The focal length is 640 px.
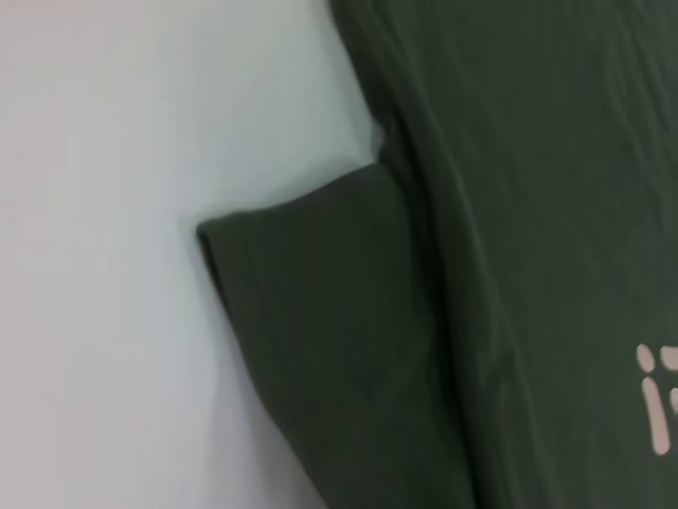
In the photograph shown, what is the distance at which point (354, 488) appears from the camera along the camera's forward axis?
0.202m

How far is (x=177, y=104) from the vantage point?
0.211 m

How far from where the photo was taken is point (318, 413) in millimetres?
203

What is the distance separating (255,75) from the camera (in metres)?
0.234

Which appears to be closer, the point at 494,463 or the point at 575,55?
the point at 494,463

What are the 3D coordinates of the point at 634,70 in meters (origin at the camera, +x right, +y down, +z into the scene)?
(0.194, -0.121, 0.418)

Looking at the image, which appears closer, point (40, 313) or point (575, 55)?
point (40, 313)

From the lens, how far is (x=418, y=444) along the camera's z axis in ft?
0.724

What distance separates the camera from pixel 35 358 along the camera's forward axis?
0.536 feet

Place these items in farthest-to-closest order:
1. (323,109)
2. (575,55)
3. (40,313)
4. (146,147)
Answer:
(575,55) > (323,109) > (146,147) > (40,313)

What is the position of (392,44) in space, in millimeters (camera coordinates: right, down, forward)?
(25, -90, 272)

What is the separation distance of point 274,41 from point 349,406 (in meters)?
0.137

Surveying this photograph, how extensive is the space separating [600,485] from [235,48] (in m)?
0.220

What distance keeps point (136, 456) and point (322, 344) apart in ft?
0.222

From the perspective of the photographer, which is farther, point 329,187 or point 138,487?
point 329,187

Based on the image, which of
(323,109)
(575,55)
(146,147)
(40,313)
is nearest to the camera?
(40,313)

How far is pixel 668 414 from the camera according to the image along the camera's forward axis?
0.306 meters

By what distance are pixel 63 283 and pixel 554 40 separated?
1.010 feet

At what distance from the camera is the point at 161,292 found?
18.8cm

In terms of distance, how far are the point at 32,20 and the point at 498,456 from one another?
20.8 cm

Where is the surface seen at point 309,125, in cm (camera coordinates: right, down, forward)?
(-0.8, -5.0, 24.1)

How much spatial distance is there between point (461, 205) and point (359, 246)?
0.169ft

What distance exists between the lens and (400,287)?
0.239 m
